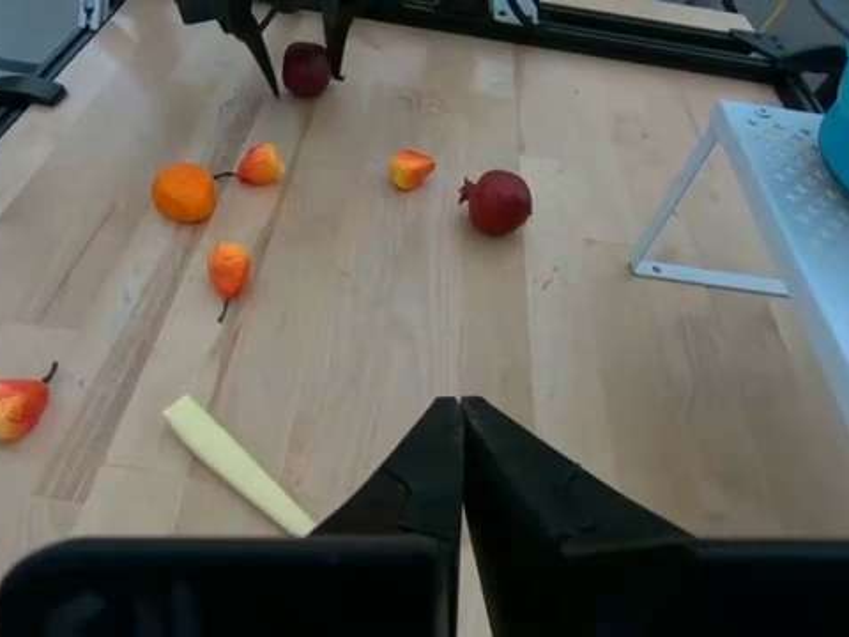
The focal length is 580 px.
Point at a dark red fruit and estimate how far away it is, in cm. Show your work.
Pixel: (305, 71)
Opposite edges: (282, 70), (329, 70)
Size in pixels = 329 - 282 = 47 px
Physical size ~ 4.3 cm
Depth = focal length * physical size / size in pixels = 580 * 4.3 / 47 = 53.1 cm
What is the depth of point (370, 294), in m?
0.39
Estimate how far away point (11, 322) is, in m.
0.35
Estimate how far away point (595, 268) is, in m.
0.43
